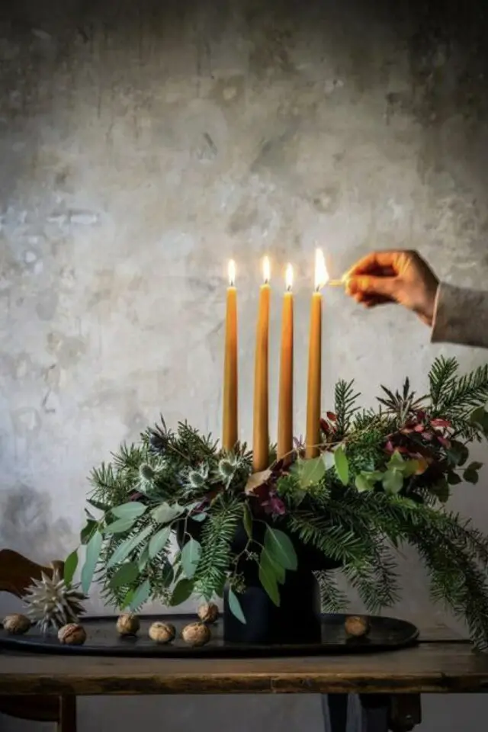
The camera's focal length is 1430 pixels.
**What is the distance between the camera and the silver thistle flower? Report lengths in metres. A rough figure will do. Digits only.**
2.0

**Check whether the width of the black pot at x=261, y=605 is under 0.1 metres. Return a boolean.**
False

**Estimate the true distance between the lit candle at x=261, y=379 and the silver thistle flower at x=53, y=602. Report lengths in metres. A rough figure will do. Digits only.**
0.4

**Can u tell how long the lit candle at x=261, y=379 is
Report lengths in metres. A rough figure will do. Digits only.**
0.3

